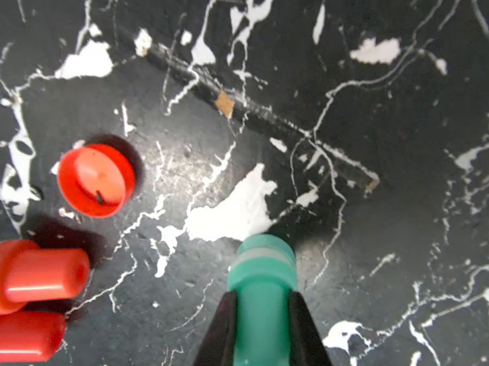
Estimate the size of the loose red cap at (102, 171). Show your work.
Actual size ≈ 2.6 cm
Opposite edges: (69, 204), (121, 153)
Size in pixels = √((121 − 69)² + (204 − 153)²) = 73 px
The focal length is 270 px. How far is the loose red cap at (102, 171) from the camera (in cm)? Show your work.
Depth = focal length × actual size / size in pixels = 270 × 2.6 / 73 = 9.6 cm
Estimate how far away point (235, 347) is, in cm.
7.2
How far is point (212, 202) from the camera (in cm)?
9.9
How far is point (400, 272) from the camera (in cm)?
10.3
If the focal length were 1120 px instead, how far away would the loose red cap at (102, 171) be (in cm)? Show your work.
Depth = focal length × actual size / size in pixels = 1120 × 2.6 / 73 = 39.9 cm
